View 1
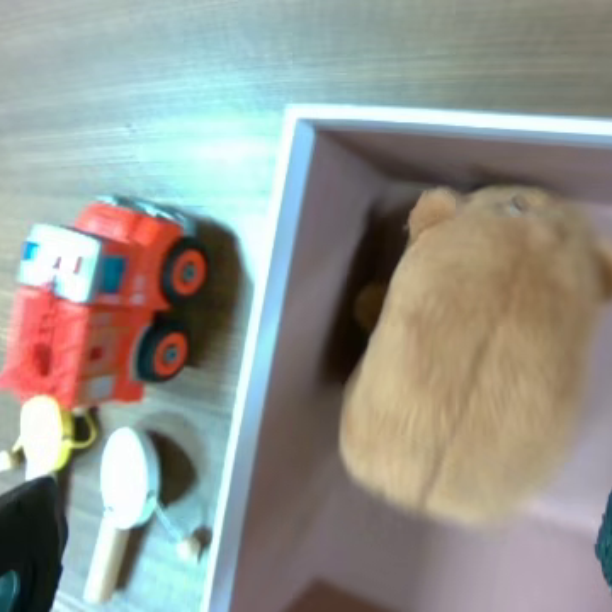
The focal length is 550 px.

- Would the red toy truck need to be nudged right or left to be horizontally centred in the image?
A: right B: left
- A
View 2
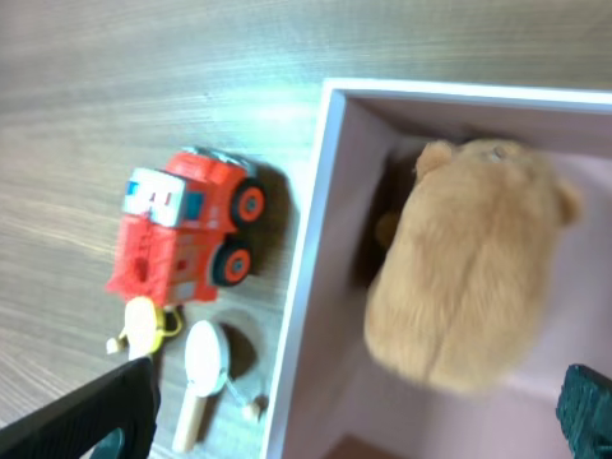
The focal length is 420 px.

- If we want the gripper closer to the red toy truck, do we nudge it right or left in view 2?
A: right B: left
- B
